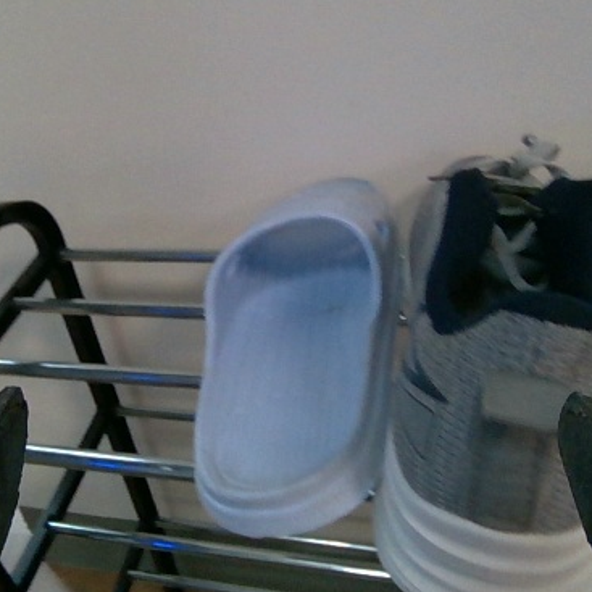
tcp to the grey sneaker near (507, 405) along the approach axis, how far
Tell me briefly.
Roughly 4.7 centimetres.
can u tell if the grey sneaker near (507, 405) is left or right of gripper
Tell me briefly.
I'd say right.
